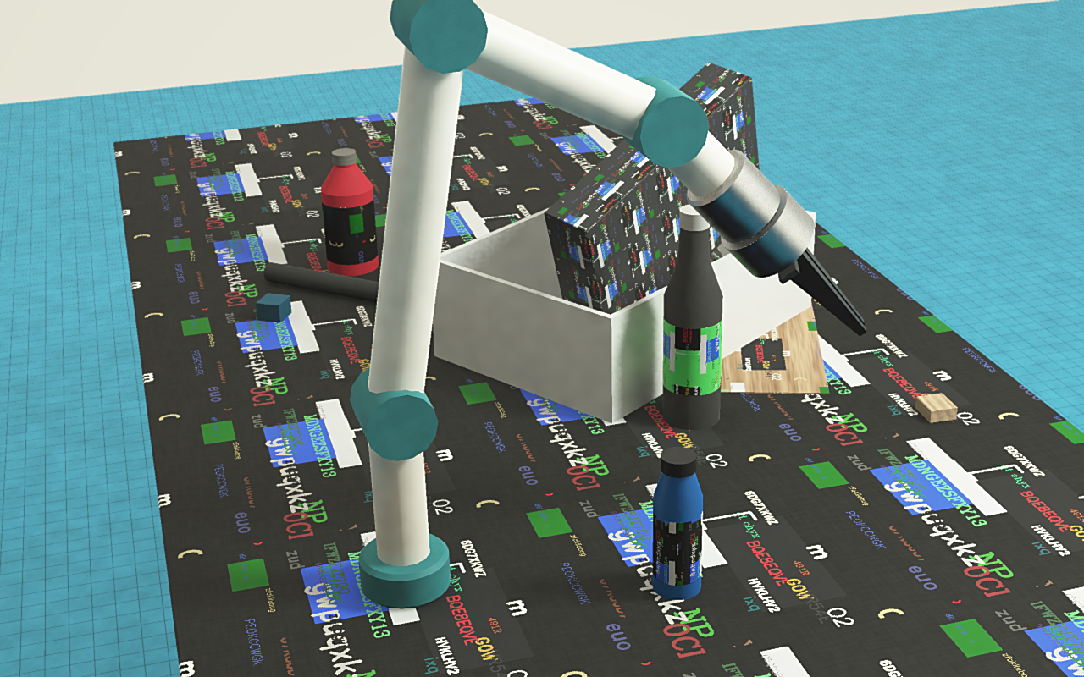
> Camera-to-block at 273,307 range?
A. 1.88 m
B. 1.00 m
A
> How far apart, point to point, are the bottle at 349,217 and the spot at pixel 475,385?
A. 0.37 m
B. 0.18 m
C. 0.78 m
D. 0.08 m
A
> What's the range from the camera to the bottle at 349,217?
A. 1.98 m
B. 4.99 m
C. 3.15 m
A
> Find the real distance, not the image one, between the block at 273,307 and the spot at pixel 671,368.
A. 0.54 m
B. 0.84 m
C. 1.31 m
A
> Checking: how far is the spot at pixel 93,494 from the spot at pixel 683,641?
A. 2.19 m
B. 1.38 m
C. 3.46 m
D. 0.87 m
A
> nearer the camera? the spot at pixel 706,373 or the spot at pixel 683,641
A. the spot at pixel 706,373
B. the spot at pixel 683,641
B
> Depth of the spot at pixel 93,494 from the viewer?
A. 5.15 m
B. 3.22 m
B
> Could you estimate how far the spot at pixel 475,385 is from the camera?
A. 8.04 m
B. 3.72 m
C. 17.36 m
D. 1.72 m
D
